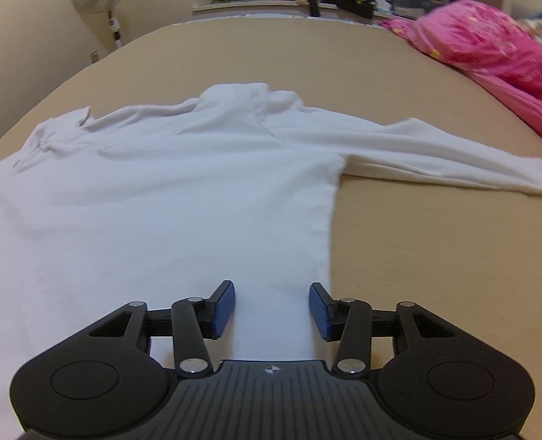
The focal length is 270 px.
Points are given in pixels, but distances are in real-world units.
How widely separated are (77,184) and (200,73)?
1.195 feet

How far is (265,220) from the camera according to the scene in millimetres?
213

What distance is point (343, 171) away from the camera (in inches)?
10.45

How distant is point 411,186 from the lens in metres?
0.259

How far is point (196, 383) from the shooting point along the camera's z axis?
5.1 cm

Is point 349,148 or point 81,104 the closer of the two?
point 349,148

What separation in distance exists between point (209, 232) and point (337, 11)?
194.9 centimetres

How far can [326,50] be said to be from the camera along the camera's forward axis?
602mm

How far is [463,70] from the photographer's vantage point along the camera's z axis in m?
0.633

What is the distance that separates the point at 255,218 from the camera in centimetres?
21.4

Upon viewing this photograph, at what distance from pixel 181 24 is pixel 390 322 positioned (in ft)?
5.055

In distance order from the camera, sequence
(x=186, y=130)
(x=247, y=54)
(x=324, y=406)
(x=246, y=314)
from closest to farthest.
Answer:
(x=324, y=406) < (x=246, y=314) < (x=186, y=130) < (x=247, y=54)

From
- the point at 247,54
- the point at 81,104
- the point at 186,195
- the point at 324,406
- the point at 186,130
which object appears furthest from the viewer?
the point at 247,54

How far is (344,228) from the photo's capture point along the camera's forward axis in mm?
225

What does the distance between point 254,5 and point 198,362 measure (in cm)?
211.6

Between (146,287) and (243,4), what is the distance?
2.063 metres

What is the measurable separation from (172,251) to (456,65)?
100.2 cm

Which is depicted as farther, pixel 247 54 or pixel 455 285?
pixel 247 54

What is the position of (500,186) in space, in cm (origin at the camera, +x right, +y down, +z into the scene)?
(31.2, -4.8, 26.2)

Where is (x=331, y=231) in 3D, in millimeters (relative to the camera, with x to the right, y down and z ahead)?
(52, 9, 223)

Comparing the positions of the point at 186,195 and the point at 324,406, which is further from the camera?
the point at 186,195

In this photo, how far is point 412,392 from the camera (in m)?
0.044

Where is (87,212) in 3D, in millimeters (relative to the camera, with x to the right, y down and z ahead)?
(-184, -8, 221)
